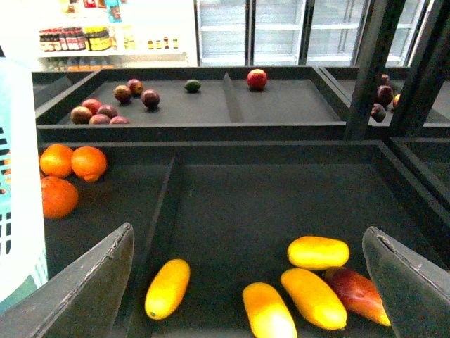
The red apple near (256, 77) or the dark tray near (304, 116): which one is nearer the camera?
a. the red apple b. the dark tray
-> b
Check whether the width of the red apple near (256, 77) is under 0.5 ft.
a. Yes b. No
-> a
